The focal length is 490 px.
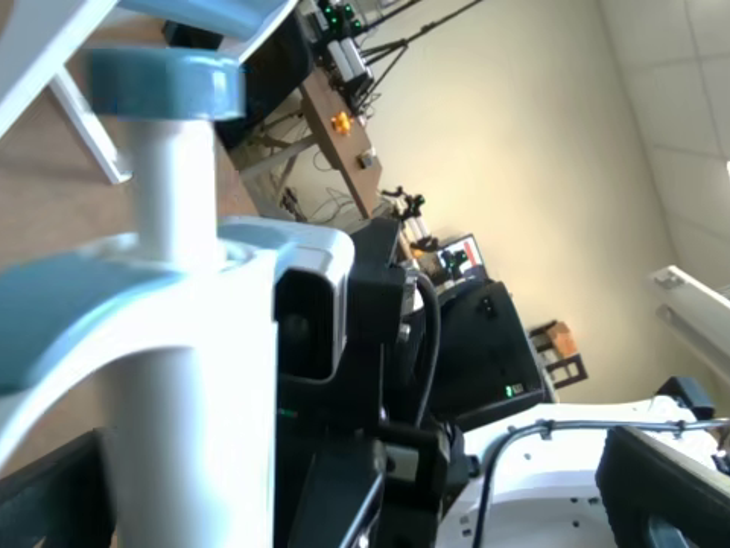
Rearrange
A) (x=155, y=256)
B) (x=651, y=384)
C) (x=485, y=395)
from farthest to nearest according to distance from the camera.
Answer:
(x=651, y=384), (x=485, y=395), (x=155, y=256)

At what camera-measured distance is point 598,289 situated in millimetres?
4158

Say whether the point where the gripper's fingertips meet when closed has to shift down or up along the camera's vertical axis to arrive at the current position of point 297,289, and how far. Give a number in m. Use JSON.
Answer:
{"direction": "up", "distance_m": 0.032}

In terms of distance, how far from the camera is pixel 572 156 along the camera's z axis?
386.2 cm

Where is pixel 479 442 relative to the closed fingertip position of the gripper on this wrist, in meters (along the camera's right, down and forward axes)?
(0.059, 0.046, 0.147)

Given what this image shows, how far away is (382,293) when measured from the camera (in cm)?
14.9

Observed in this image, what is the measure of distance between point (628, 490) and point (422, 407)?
149 millimetres

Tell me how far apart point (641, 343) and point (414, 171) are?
2.495m

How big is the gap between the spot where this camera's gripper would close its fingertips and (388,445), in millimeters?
81

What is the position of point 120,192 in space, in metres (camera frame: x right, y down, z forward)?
(-0.280, -0.093, 0.555)

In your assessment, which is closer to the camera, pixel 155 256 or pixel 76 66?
pixel 155 256

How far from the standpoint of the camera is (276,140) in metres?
2.428

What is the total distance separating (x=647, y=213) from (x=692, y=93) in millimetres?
1082

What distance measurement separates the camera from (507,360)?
23.4 centimetres

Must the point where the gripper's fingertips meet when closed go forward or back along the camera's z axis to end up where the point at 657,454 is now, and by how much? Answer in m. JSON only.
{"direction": "back", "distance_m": 0.017}

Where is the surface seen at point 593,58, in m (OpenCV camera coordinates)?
(1.690, -1.592, 3.684)

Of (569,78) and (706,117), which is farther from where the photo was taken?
(569,78)

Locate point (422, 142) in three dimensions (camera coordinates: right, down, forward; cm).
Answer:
(42.3, -98.5, 371.2)

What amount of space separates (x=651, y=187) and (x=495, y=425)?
4.416 metres

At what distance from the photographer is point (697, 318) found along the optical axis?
274.3 cm

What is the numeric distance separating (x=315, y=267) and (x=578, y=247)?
168.96 inches

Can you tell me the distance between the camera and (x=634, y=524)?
81 millimetres

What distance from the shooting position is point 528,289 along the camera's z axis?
4.111 meters

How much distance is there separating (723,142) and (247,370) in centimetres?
390.4

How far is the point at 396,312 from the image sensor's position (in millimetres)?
153

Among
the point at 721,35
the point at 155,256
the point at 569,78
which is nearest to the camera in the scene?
the point at 155,256

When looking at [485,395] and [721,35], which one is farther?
[721,35]
